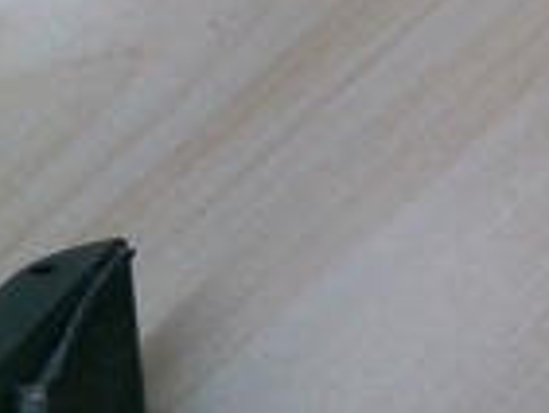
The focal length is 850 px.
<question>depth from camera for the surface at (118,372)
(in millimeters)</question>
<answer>Approx. 87 mm.</answer>
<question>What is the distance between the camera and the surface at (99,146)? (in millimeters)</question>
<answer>Approx. 129 mm.</answer>
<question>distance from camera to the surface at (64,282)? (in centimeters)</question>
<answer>Approx. 8.2 cm.</answer>
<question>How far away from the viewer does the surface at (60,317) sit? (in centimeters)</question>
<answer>Approx. 7.9 cm.</answer>
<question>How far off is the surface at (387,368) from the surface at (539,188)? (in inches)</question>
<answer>Approx. 1.4 in.</answer>
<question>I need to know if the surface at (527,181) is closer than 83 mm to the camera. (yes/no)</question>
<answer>No.</answer>
